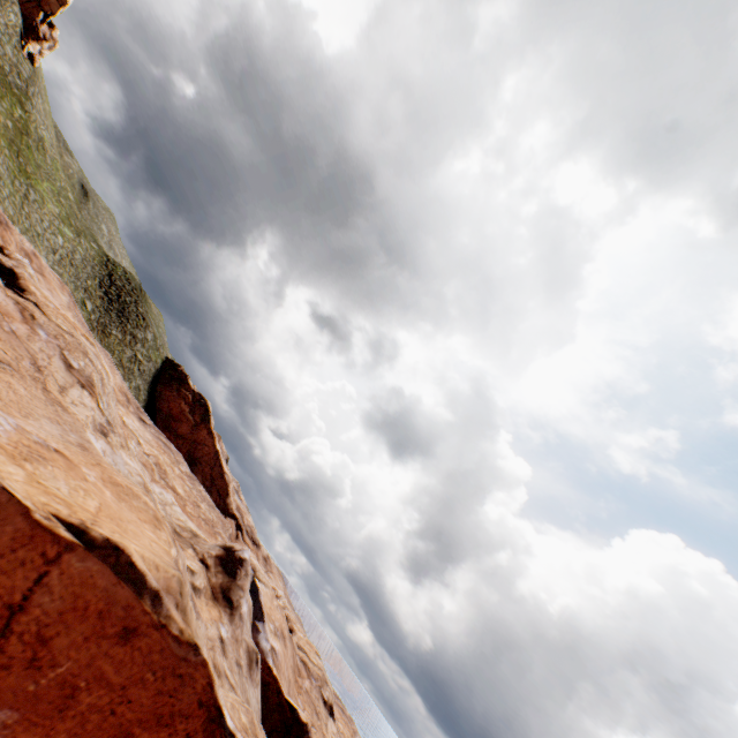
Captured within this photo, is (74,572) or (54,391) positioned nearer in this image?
(74,572)

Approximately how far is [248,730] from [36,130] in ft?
212

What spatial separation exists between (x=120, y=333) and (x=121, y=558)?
44592 millimetres

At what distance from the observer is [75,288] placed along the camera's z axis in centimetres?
3969

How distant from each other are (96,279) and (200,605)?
141 ft

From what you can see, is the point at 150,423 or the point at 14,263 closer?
the point at 14,263

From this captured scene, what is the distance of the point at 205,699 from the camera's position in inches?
392

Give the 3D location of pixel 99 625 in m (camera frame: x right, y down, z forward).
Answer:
(-6.13, 5.84, 8.41)

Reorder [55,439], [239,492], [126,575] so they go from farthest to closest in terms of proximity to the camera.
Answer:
1. [239,492]
2. [55,439]
3. [126,575]

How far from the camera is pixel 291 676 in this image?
32.6 m

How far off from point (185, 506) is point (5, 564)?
2560 centimetres

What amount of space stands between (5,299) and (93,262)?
127ft

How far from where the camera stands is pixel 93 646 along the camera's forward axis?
832cm

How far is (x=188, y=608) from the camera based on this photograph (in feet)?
34.2

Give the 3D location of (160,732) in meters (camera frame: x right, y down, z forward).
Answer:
(-5.27, 9.20, 9.34)

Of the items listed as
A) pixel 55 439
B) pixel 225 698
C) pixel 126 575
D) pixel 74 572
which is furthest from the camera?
pixel 225 698

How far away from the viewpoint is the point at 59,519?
8.41m

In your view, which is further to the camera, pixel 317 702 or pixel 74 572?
pixel 317 702

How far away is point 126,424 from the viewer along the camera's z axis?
31.5 m

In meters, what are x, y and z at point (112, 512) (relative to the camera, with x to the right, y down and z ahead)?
(-7.67, 4.29, 11.03)

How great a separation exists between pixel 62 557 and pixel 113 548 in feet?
3.26

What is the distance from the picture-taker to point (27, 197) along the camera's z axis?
120 ft

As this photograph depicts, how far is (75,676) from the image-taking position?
8.11 metres
